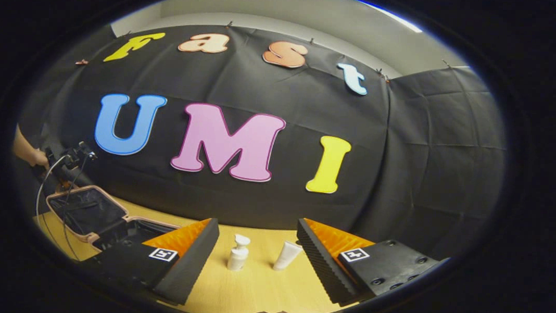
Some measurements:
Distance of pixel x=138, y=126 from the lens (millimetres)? 396 millimetres or so.
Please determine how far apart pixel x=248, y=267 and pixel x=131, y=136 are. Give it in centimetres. About 69.2 centimetres apart.
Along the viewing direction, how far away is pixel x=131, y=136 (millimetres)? About 391 millimetres from the camera.
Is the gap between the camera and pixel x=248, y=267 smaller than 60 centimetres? Yes
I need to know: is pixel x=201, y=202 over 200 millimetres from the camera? Yes
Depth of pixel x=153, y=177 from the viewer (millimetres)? Its depth is about 464 millimetres.
